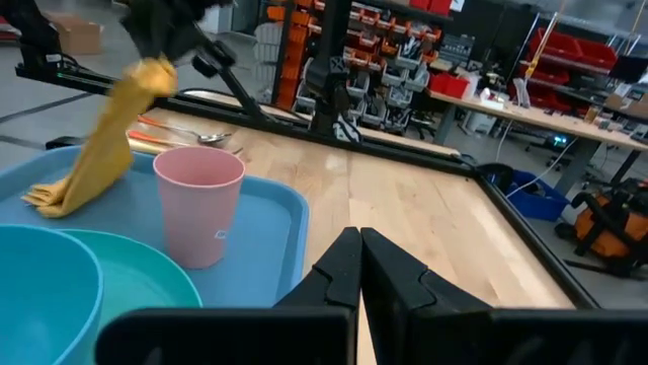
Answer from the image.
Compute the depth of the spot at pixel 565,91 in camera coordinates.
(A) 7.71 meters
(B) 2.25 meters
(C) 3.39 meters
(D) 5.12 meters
(C)
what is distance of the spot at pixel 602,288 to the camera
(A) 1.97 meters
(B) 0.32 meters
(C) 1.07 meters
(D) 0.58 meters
(A)
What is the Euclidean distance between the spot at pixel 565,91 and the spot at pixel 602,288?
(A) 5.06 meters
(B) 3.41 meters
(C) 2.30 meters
(C)
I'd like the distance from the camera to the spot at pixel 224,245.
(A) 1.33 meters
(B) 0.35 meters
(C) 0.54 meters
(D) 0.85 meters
(B)
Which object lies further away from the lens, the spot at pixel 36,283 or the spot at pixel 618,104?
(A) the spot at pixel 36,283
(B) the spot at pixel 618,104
(B)
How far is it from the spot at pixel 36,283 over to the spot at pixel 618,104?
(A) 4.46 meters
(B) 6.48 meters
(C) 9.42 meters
(A)
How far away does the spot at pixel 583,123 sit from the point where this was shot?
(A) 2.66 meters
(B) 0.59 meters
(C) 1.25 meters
(A)
